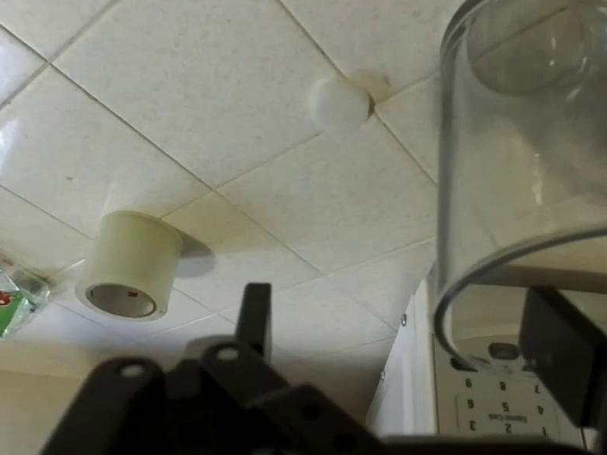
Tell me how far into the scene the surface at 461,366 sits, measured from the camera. 31.8 cm
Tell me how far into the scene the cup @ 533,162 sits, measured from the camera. 15.7 cm
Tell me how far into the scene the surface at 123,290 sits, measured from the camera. 37.2 cm
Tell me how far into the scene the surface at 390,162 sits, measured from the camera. 30.7 cm
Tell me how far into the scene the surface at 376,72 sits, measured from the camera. 26.2 cm
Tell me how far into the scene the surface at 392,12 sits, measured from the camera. 23.7 cm
